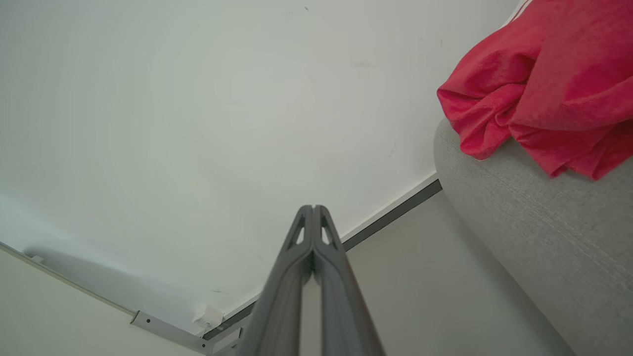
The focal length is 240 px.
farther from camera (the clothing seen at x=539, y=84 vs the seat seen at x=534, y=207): seat
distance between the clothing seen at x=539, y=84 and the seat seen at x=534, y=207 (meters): 0.105
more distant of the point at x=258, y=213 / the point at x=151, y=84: point at x=258, y=213
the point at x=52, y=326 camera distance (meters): 0.622
